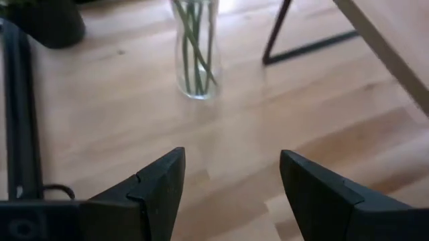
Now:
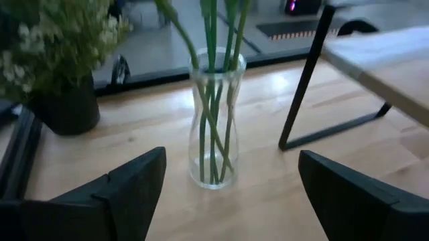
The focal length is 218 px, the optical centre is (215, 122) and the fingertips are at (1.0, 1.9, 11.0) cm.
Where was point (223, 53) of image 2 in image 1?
out of view
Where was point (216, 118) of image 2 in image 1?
[198, 37]
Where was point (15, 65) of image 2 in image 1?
out of view
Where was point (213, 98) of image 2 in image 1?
[192, 18]
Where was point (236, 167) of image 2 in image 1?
[220, 79]
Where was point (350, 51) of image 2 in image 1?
out of view
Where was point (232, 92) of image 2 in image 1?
[212, 8]
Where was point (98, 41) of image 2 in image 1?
out of view
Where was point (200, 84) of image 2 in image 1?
[179, 4]
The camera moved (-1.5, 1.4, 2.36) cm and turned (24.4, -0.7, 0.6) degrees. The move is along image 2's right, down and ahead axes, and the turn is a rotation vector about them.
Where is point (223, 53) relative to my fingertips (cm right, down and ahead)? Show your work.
In image 1: out of view, so can't triangulate
Estimated depth ≈ 18.0 cm
Right of the camera = (x − centre x) × depth ÷ focal length = (223 − 215) × 18.0 ÷ 218 = 0.7 cm
Down from the camera = (y − centre y) × depth ÷ focal length = (53 − 122) × 18.0 ÷ 218 = -5.7 cm
Offset = (right, down, depth) − fingertips = (0.7, -5.7, 18.0) − (1.0, 1.9, 11.0) = (-0.3, -7.6, 7.0) cm
Between the fingers? no
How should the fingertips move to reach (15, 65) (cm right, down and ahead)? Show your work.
In image 1: out of view, so can't triangulate
Estimated depth ≈ 17.2 cm
Right of the camera ≈ -16.1 cm
Down from the camera ≈ -4.5 cm
Offset = (right, down, depth) − fingertips = (-16.1, -4.5, 17.2) − (1.0, 1.9, 11.0) = (-17.1, -6.4, 6.2) cm
Between the fingers? no
